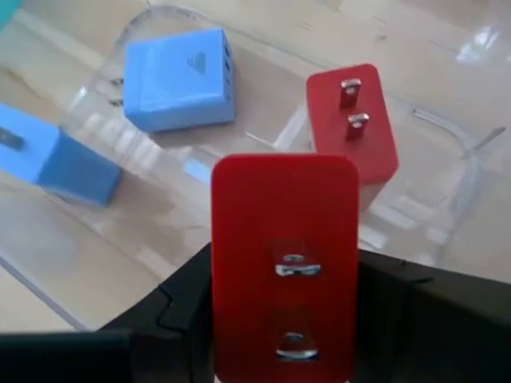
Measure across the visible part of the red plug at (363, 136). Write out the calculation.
True size ≈ 2.8 cm
Edge pixels: (316, 147), (391, 130)
Apparent size = √((391 − 316)² + (147 − 130)²) = 77 px
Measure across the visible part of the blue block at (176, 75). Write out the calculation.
True size ≈ 4.9 cm
Edge pixels: (171, 37), (184, 127)
Apparent size = √((184 − 171)² + (127 − 37)²) = 91 px
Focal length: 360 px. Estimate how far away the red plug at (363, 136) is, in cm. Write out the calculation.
Depth = focal length × true size ÷ apparent size = 360 × 2.8 ÷ 77 = 13.1 cm
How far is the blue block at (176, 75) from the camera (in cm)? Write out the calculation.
Depth = focal length × true size ÷ apparent size = 360 × 4.9 ÷ 91 = 19.4 cm
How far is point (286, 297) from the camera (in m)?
0.072
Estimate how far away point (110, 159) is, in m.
0.220
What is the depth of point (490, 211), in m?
0.170
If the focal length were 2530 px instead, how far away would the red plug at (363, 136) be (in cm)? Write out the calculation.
Depth = focal length × true size ÷ apparent size = 2530 × 2.8 ÷ 77 = 92.0 cm
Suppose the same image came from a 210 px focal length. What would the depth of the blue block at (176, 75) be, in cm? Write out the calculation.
Depth = focal length × true size ÷ apparent size = 210 × 4.9 ÷ 91 = 11.3 cm
